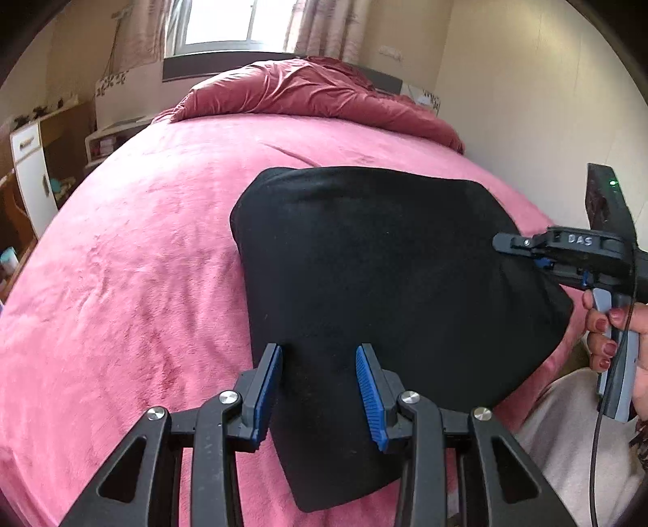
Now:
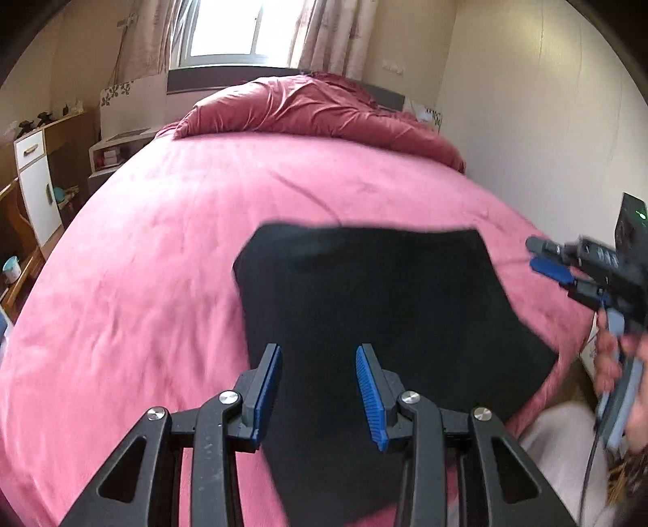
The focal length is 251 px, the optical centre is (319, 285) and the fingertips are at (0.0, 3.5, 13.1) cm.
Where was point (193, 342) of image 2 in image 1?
[185, 296]
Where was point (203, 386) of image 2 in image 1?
[192, 337]
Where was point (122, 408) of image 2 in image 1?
[104, 367]
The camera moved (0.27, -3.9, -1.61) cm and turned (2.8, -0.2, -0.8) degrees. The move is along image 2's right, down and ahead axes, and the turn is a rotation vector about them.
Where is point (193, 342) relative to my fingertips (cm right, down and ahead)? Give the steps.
In image 1: (185, 296)
Lens distortion: too large to triangulate
Estimated depth ≈ 21.9 cm
Right of the camera ≈ -12.2 cm
Down from the camera ≈ 5.6 cm
From the fingertips = (right, down, depth) - fingertips = (-12.2, 5.6, 21.9) - (0.0, 3.5, 13.1) = (-12.2, 2.1, 8.8) cm
Would the fingertips close on that exact spot? no
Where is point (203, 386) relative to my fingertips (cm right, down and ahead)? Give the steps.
In image 1: (192, 337)
Lens distortion: too large to triangulate
Estimated depth ≈ 19.2 cm
Right of the camera ≈ -10.2 cm
Down from the camera ≈ 8.9 cm
From the fingertips = (right, down, depth) - fingertips = (-10.2, 8.9, 19.2) - (0.0, 3.5, 13.1) = (-10.2, 5.4, 6.1) cm
Would the fingertips close on that exact spot? no
